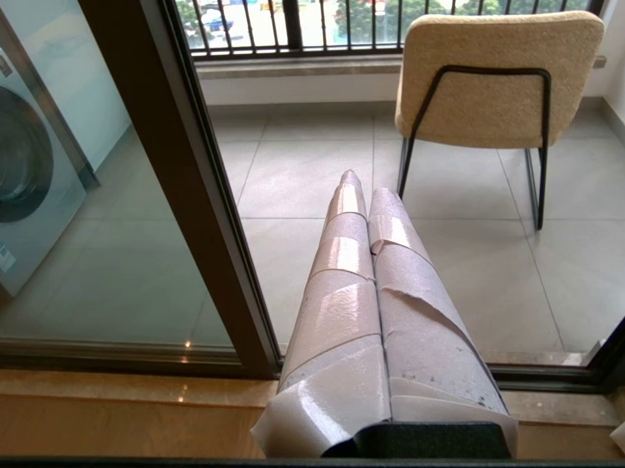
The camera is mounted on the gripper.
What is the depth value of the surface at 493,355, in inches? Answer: 49.7 in or so.
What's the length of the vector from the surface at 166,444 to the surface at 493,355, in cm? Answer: Around 97.3 cm.
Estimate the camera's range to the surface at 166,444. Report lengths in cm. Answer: Approximately 114.7 cm.
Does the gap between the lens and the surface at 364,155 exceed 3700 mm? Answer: no
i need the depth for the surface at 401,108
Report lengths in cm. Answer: 142.7 cm or so.
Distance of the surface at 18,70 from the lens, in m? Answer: It's 0.638 m away.
